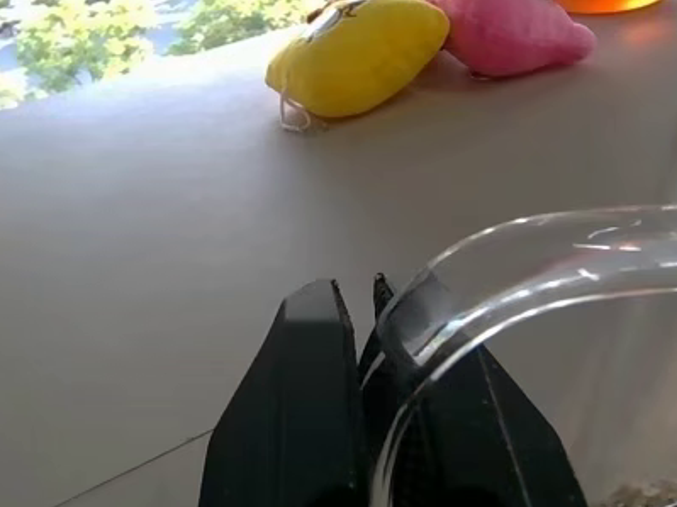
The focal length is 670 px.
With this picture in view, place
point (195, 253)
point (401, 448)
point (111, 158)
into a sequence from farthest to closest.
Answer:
point (111, 158) → point (195, 253) → point (401, 448)

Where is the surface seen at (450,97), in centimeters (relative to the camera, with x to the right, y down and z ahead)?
(7.1, -10.0, 43.7)

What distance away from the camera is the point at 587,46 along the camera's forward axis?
0.438 m

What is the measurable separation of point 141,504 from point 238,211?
0.573 feet

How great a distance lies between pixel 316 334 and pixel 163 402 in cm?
16.2

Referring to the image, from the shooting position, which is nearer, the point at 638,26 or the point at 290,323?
the point at 290,323

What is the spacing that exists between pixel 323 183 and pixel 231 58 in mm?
280

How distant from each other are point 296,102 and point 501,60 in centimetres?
12.8

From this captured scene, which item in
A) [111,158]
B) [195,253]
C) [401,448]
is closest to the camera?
[401,448]

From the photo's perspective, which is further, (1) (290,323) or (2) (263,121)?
(2) (263,121)

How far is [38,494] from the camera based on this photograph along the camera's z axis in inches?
7.68

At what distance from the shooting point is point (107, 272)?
0.305 m

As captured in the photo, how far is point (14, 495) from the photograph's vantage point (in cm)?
19.5

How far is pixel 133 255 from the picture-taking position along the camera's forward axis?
314 millimetres

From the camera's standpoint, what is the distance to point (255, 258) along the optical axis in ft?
0.965

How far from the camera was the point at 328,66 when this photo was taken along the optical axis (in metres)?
0.395

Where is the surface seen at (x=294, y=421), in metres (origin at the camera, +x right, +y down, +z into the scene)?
(-0.004, 0.017, 0.066)

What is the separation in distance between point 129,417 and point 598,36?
43.4cm

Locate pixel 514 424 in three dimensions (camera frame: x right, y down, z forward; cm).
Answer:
(1.8, 1.7, 6.9)

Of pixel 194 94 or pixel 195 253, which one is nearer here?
pixel 195 253

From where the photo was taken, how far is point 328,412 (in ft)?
0.219

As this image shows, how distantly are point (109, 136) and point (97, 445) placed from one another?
0.980ft

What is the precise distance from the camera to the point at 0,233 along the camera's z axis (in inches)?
13.96
